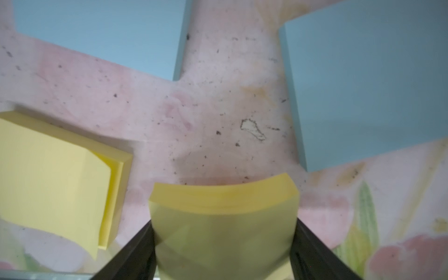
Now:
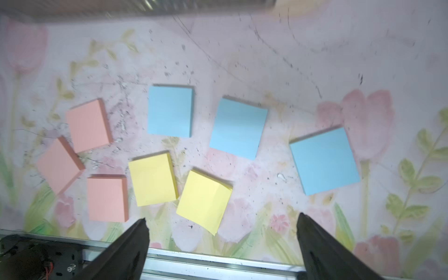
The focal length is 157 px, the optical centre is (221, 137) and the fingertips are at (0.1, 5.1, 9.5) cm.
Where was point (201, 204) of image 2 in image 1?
[55, 198]
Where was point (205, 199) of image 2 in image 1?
[62, 183]
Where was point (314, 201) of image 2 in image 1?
[319, 181]
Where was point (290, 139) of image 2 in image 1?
[283, 11]
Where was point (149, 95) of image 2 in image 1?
out of view
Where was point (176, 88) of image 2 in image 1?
out of view
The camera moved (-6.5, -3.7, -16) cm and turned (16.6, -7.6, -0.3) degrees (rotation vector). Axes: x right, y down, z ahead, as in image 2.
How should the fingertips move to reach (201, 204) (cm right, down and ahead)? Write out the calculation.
Match in image 1: (55, 198)
Lens distortion: small
Corrected for the turn = (55, 198) rotated by (-16.6, 7.6, 0.3) degrees = (72, 245)
Disparity in x = 72 − 201 = -129 px
Pixels from centre = 72 − 221 = -149 px
Depth = (focal length × move right − pixels from centre × move ahead) ÷ disparity = (157 × (-6.5) − (-149) × (-16)) ÷ (-129) = (-1020.5 − 2384) ÷ (-129) = -3404.5 ÷ (-129) = 26.4 cm
Right of the camera ≈ -3.4 cm
Down from the camera ≈ 10.7 cm
Offset = (right, down, depth) − fingertips = (-3.4, 10.7, 26.4) − (0.1, 5.1, 9.5) = (-3.5, 5.6, 16.9) cm
If I closed now, would that point be between the fingertips? no
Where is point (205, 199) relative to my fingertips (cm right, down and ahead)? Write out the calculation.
Match in image 1: (62, 183)
Lens distortion: small
Corrected for the turn = (62, 183) rotated by (-16.6, 7.6, 0.3) degrees = (83, 228)
Disparity in x = 83 − 205 = -122 px
Pixels from centre = 83 − 221 = -138 px
Depth = (focal length × move right − pixels from centre × move ahead) ÷ disparity = (157 × (-6.5) − (-138) × (-16)) ÷ (-122) = (-1020.5 − 2208) ÷ (-122) = -3228.5 ÷ (-122) = 26.5 cm
Right of the camera ≈ -2.8 cm
Down from the camera ≈ 9.8 cm
Offset = (right, down, depth) − fingertips = (-2.8, 9.8, 26.5) − (0.1, 5.1, 9.5) = (-2.9, 4.7, 17.0) cm
If I closed now, would that point be between the fingertips? no
